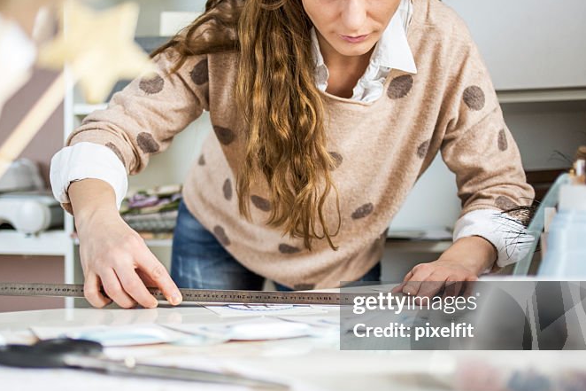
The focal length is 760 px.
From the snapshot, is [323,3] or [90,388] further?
[323,3]

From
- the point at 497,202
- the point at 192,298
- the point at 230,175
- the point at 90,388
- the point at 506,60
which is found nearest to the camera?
the point at 90,388

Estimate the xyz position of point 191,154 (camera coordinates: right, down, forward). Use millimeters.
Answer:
(-305, -122, 2260)

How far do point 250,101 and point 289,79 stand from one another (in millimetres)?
63

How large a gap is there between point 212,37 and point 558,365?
74 centimetres

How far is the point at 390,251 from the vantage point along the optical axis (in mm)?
2042

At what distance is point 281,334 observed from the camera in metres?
0.69

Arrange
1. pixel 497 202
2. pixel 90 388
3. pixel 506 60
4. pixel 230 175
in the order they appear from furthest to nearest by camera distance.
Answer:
pixel 506 60, pixel 230 175, pixel 497 202, pixel 90 388

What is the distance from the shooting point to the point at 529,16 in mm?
1874

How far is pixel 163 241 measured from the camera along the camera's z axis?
1964 millimetres

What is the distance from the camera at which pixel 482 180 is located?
1.10m

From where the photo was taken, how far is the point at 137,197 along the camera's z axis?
201 cm

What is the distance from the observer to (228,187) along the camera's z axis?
124 cm

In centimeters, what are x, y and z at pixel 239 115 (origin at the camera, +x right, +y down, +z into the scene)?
(-8, -12, 112)

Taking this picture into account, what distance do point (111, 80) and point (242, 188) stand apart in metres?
0.77

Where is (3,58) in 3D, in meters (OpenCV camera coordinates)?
(-0.13, -0.06, 0.33)

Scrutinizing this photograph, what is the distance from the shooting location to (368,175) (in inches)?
45.9

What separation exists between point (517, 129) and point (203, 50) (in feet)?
4.30

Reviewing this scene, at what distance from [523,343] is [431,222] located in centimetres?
166

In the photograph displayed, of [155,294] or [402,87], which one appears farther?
[402,87]

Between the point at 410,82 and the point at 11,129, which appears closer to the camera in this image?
the point at 410,82

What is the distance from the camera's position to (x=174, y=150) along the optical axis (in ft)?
7.46

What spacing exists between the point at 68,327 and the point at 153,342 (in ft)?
0.42
